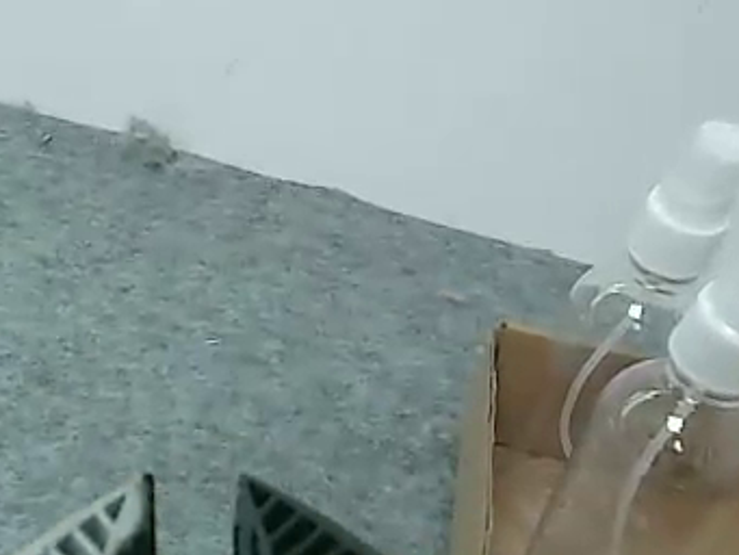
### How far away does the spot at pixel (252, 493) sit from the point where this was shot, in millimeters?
128 mm

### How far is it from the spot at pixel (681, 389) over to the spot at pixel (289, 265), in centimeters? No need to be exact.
23 cm

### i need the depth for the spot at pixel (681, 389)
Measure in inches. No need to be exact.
10 in

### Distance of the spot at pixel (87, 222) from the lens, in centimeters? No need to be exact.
44 cm

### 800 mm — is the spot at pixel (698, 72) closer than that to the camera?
yes

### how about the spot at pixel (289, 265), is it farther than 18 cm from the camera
yes

